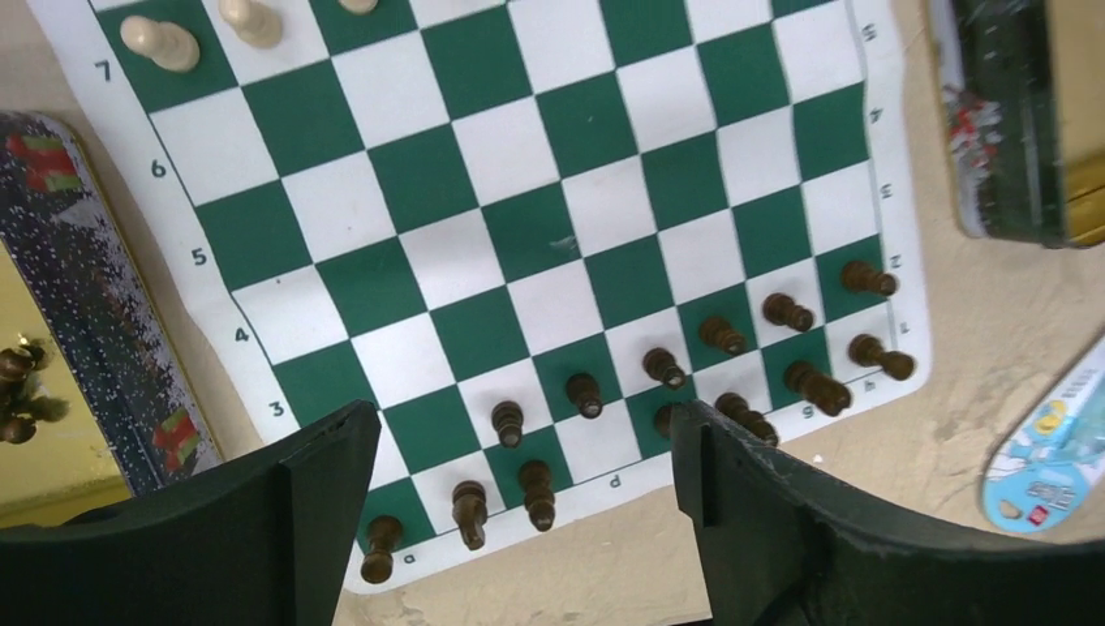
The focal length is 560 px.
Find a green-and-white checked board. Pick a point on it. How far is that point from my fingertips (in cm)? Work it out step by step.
Where the fingertips would meet: at (531, 413), depth ≈ 14.8 cm
Green-and-white checked board: at (465, 189), depth ≈ 24.2 cm
Ahead = object depth - fingertip depth = 24.2 - 14.8 = 9.4 cm
Right of the fingertips ≈ -3.3 cm
Down from the fingertips ≈ -8.0 cm
Total distance = √(ahead² + right² + down²) = √(9.4² + (-3.3)² + (-8.0)²) = 12.8 cm
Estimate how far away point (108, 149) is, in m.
0.217
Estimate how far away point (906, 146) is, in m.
0.270
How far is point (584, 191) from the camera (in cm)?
25.0
